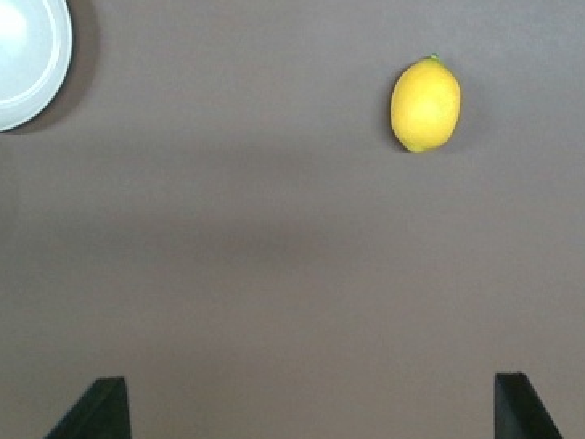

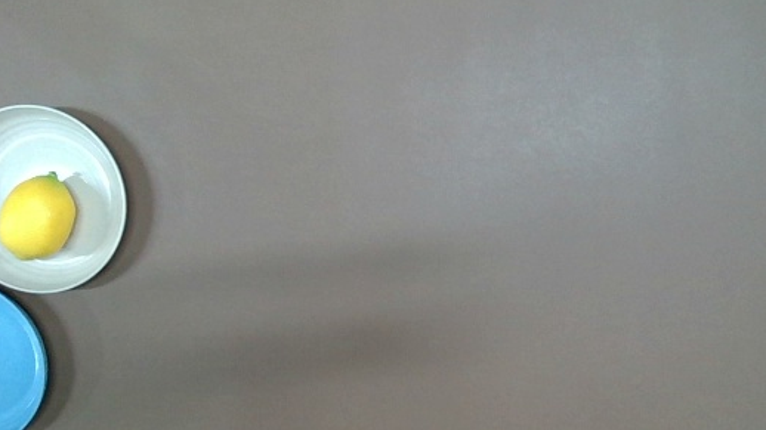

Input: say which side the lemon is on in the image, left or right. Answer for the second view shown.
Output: left
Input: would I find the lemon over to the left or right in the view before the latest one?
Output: right
